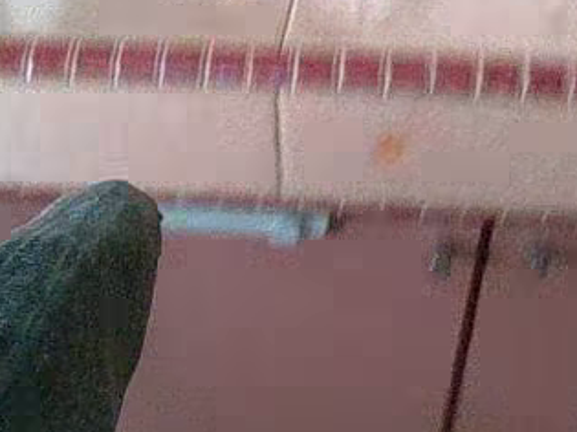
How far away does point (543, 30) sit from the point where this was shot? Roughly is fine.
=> Roughly 37 cm.
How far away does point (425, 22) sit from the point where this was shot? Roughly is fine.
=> Roughly 38 cm.
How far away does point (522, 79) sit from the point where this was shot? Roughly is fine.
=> Roughly 37 cm.
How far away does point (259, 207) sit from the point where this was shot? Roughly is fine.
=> Roughly 46 cm.
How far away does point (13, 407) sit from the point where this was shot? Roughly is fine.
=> Roughly 6 cm.
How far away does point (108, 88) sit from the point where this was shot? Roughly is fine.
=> Roughly 36 cm.
